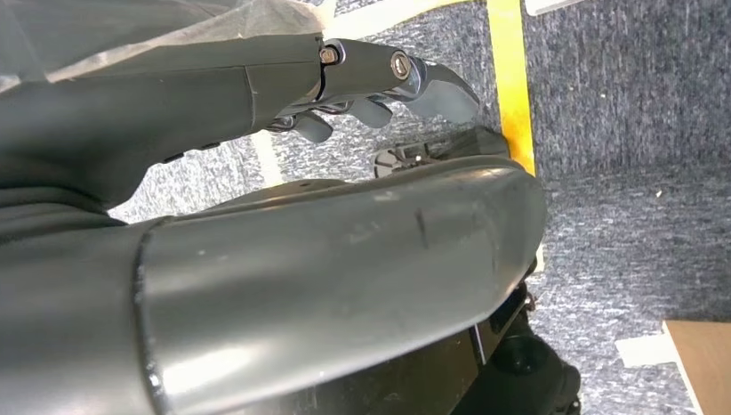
If you stretched a string from the spot at pixel (642, 320) straight to the spot at pixel (626, 392), how long would it be? Say it as you would aloud.

Sixteen centimetres

Give an estimate of the distance between the spot at pixel (611, 118) and the spot at pixel (672, 74). Say it as you would aloud.

Eight centimetres

the depth at the spot at pixel (672, 74)? Say it as you would aloud.

Forty-nine centimetres

